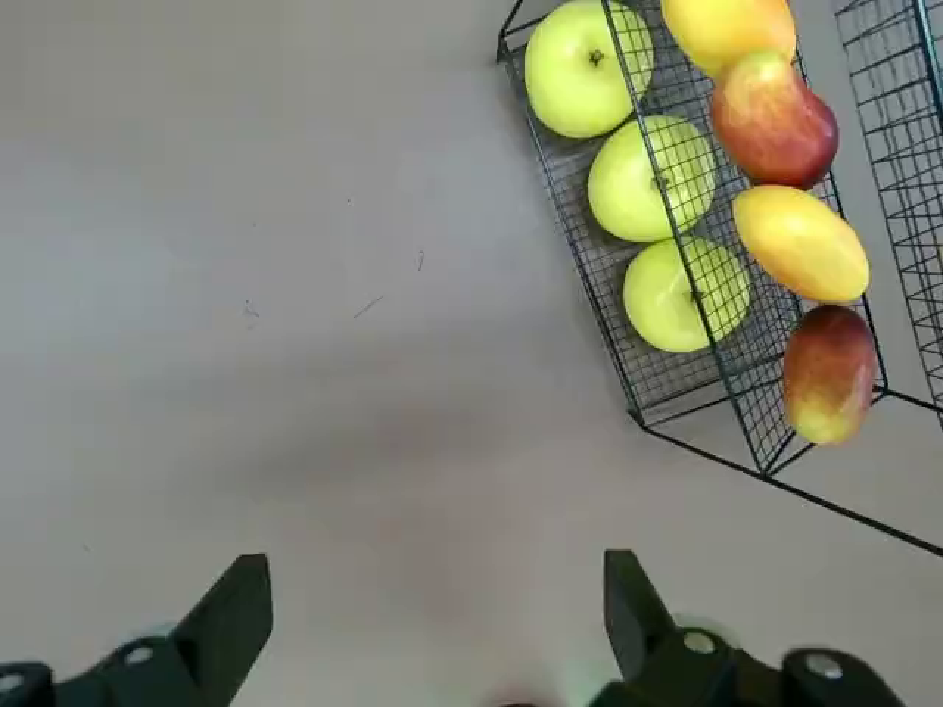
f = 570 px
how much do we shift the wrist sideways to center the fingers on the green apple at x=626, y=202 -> Right 5.5 in
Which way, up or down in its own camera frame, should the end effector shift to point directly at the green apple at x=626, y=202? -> Up
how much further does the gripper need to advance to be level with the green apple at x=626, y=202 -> 14.1 in
